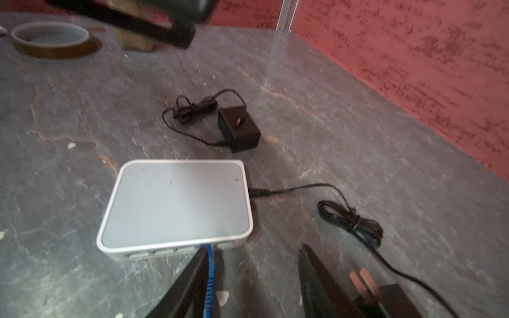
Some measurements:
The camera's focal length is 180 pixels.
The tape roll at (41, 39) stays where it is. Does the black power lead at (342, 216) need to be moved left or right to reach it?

Left.

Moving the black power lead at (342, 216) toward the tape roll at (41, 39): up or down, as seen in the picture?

Up.

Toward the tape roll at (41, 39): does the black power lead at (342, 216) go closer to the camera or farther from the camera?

Farther.

